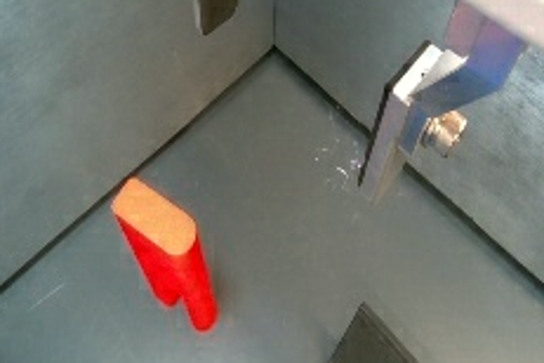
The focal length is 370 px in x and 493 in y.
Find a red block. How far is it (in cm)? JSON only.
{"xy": [166, 241], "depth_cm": 20.0}
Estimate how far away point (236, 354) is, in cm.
27.0
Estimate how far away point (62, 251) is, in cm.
30.8
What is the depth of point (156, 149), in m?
0.35
